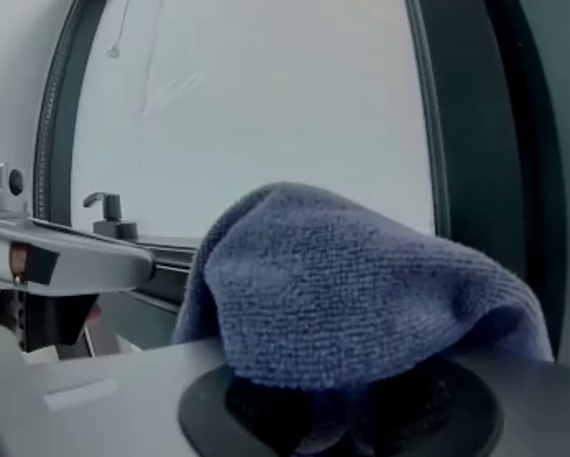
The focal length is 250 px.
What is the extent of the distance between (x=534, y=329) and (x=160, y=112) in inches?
16.86

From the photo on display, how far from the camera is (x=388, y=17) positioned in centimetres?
16.1

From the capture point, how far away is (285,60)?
0.219 metres

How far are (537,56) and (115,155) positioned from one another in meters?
0.544

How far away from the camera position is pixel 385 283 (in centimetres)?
6.0

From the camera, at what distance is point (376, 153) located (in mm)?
182

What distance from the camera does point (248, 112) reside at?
24.5cm

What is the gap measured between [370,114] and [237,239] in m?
0.162

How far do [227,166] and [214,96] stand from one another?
0.090 meters

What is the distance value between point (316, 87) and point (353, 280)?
20.0cm

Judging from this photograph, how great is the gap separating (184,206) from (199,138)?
0.083 m

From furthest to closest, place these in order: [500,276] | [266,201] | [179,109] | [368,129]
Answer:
[179,109] > [368,129] > [266,201] > [500,276]

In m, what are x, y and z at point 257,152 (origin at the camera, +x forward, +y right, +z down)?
(0.243, -0.029, -0.075)

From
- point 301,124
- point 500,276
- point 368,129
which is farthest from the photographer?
point 301,124

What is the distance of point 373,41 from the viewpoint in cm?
17.1

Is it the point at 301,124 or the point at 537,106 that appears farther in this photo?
the point at 301,124

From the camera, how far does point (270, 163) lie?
0.774ft

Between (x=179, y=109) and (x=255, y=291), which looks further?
(x=179, y=109)

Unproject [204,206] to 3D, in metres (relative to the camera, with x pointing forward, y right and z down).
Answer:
(0.288, -0.092, -0.024)

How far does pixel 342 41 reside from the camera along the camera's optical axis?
0.610ft

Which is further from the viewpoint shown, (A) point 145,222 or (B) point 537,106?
(A) point 145,222

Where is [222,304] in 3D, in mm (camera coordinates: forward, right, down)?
(70, -18, 21)

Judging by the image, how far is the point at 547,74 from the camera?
51mm
